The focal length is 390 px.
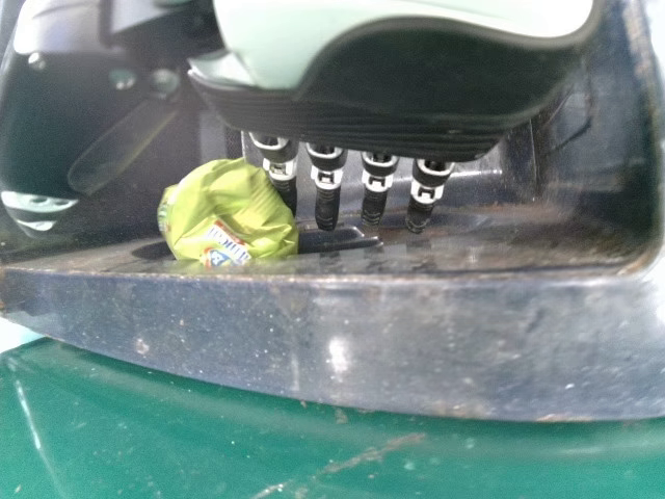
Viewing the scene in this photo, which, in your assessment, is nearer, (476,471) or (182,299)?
(476,471)

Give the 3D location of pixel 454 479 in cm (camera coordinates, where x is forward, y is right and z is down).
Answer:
(7.8, 2.1, 5.4)

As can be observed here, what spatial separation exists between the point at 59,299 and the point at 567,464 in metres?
0.193

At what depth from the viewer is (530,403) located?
7.9 centimetres

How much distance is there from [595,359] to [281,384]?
80 millimetres

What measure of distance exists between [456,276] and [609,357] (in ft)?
0.127

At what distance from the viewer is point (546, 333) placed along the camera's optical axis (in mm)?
77

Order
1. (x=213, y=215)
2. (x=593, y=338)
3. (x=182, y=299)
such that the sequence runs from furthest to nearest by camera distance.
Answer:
1. (x=213, y=215)
2. (x=182, y=299)
3. (x=593, y=338)

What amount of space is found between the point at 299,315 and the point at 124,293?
72 mm

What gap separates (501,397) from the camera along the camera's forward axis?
0.269 feet

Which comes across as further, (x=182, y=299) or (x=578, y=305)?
(x=182, y=299)

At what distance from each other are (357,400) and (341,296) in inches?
1.10

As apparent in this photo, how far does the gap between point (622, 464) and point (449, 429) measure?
0.149ft

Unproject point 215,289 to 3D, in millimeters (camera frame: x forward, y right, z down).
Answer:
(107, -42, 13)

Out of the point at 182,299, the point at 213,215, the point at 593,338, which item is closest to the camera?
the point at 593,338

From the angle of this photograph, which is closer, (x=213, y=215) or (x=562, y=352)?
(x=562, y=352)

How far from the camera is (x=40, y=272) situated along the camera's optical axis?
0.475 feet

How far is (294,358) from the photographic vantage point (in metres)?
0.100

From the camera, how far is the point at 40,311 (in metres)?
0.149

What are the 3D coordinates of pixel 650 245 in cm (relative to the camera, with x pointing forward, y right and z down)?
(6.8, 6.1, 0.0)

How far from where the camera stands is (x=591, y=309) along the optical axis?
73 mm

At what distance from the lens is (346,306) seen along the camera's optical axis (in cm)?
9.3

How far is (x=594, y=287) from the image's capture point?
0.236ft
